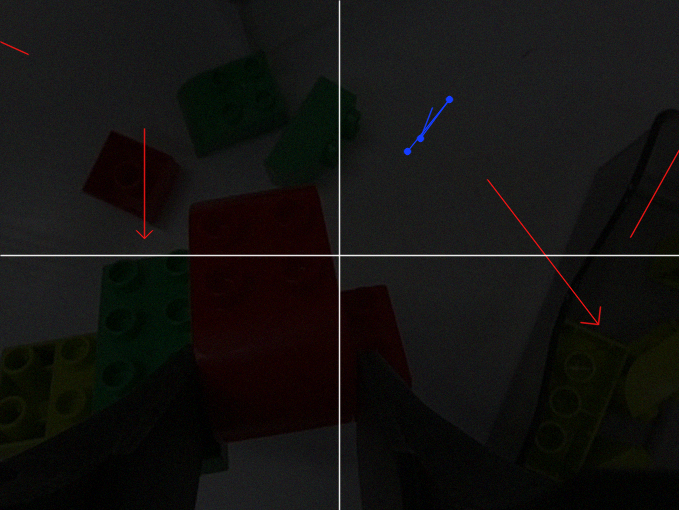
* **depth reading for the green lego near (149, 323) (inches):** 7
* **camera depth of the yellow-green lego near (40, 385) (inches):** 7
